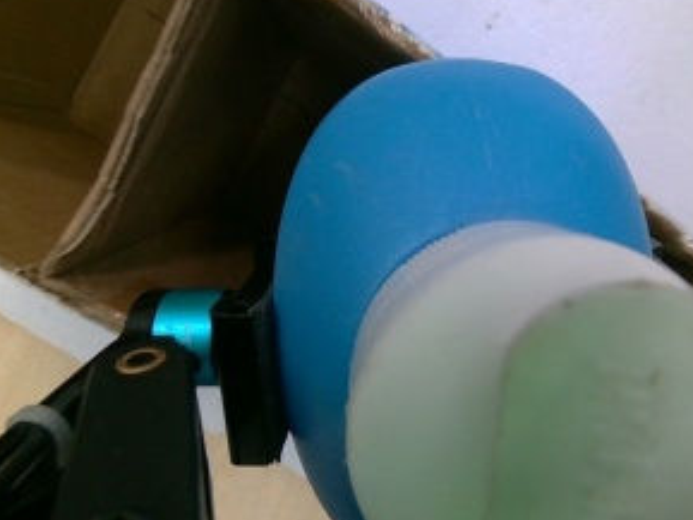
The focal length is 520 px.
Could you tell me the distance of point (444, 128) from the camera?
8.0 cm

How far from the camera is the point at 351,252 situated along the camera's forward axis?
0.078 metres

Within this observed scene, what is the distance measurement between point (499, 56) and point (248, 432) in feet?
0.805

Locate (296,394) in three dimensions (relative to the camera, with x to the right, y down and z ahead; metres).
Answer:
(-0.008, 0.022, 0.087)

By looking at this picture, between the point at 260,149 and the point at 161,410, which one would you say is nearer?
the point at 161,410

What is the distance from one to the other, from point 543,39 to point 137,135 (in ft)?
0.717

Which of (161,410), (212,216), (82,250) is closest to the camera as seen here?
(161,410)

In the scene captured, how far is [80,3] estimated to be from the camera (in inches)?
10.07

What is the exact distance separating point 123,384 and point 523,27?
10.51 inches

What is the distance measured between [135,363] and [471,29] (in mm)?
251

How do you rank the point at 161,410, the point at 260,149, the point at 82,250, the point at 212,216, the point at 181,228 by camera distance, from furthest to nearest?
the point at 260,149 > the point at 212,216 > the point at 181,228 > the point at 82,250 > the point at 161,410

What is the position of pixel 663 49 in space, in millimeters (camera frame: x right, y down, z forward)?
(171, -114, 260)

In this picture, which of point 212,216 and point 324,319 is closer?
point 324,319

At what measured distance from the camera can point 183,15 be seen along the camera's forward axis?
0.427 ft

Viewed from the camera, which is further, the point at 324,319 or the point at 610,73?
the point at 610,73

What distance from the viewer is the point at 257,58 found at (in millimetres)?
206

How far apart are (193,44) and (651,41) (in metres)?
0.243

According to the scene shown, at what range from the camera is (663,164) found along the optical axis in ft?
0.893

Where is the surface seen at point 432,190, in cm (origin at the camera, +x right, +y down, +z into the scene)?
(1.3, -1.0, 7.5)

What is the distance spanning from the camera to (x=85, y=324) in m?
0.330

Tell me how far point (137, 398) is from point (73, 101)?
270 millimetres

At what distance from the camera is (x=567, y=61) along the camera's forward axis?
266 millimetres

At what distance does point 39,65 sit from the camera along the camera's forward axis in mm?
254
